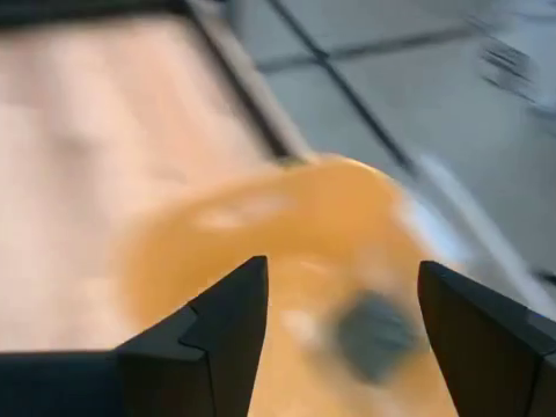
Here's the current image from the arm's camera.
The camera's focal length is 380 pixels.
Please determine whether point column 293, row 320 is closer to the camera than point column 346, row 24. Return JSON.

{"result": true}

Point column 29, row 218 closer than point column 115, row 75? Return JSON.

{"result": true}

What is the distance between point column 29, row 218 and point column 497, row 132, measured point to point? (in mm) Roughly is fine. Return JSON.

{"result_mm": 2068}

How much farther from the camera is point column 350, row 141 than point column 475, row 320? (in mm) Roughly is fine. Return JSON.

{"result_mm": 1611}

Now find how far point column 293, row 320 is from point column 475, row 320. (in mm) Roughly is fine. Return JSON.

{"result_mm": 240}

